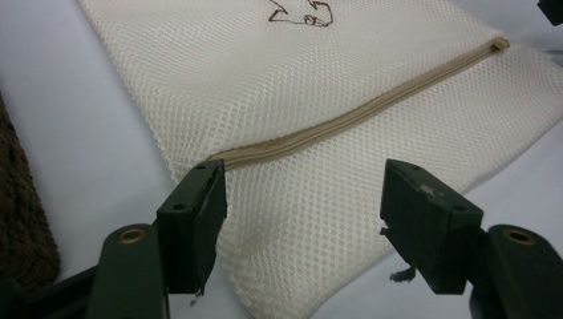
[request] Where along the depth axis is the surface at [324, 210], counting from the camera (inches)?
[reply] approx. 5.8 inches
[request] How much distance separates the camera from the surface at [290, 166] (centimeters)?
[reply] approx. 16.0 centimeters
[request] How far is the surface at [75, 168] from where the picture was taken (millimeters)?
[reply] approx. 146 millimeters
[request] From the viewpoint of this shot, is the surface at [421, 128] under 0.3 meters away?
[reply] yes
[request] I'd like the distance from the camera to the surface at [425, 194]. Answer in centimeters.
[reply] approx. 7.6 centimeters
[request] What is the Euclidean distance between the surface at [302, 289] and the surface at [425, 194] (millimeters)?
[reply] approx. 76 millimeters
